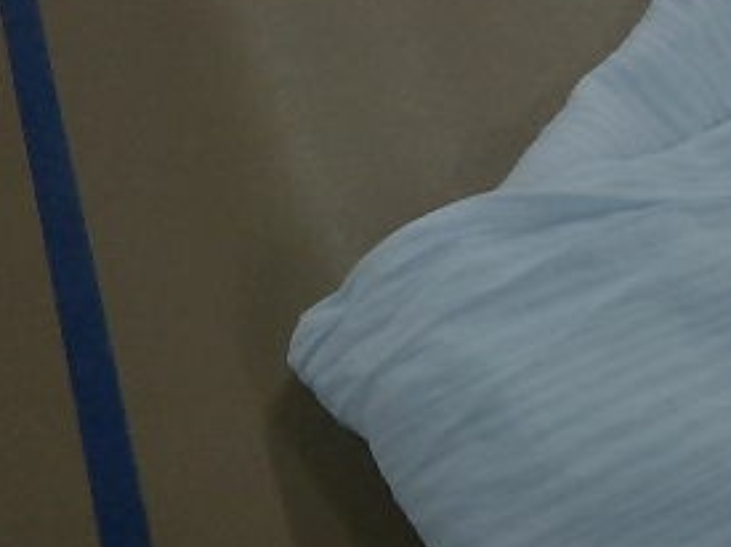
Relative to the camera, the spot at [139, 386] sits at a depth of 28 cm.
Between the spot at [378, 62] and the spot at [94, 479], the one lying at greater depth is the spot at [378, 62].
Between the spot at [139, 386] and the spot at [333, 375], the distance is 5 cm.
